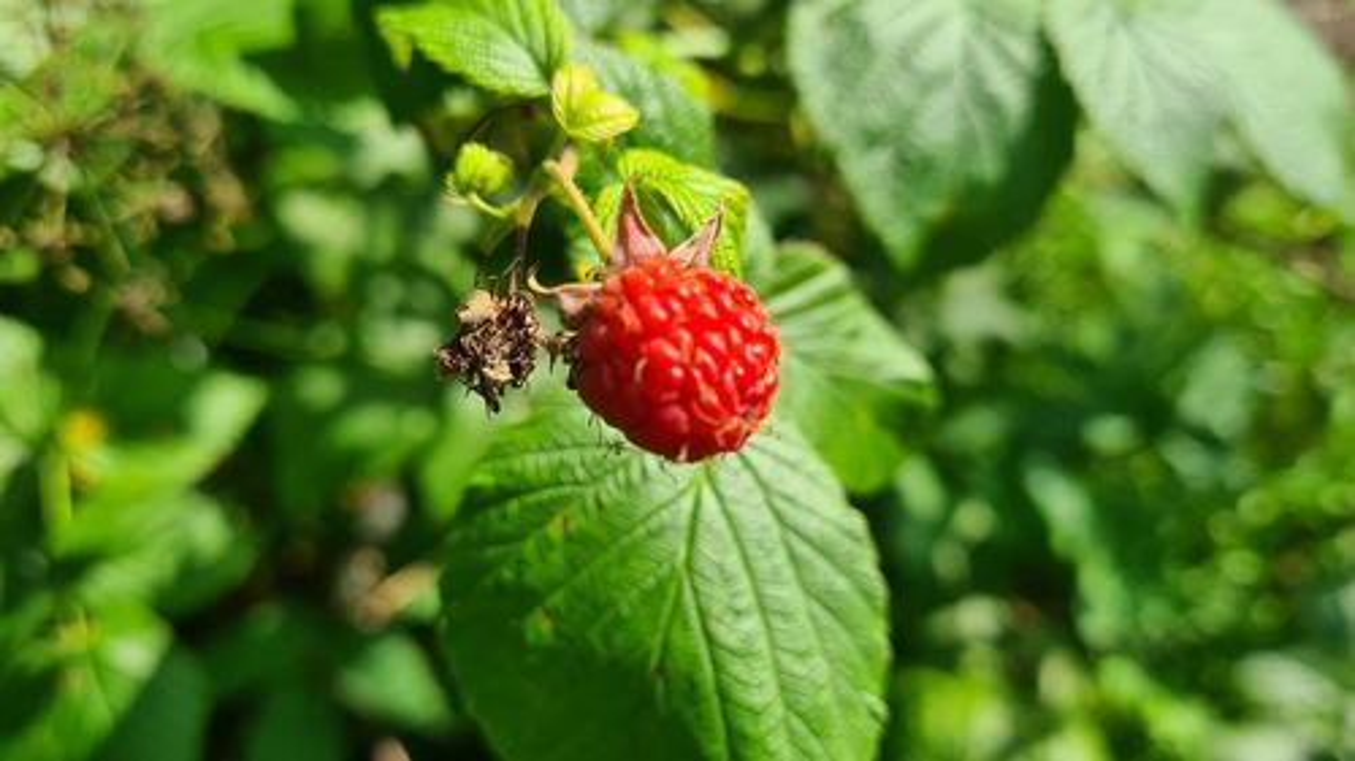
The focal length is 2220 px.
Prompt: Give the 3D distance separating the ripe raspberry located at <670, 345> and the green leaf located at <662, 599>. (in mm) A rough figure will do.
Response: 36 mm

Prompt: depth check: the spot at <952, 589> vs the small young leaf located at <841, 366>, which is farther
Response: the spot at <952, 589>

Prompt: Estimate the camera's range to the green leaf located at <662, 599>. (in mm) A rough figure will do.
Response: 205 mm

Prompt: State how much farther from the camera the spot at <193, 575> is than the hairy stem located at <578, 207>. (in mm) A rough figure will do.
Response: 81 mm

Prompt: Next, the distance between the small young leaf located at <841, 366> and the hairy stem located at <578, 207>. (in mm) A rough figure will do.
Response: 61 mm

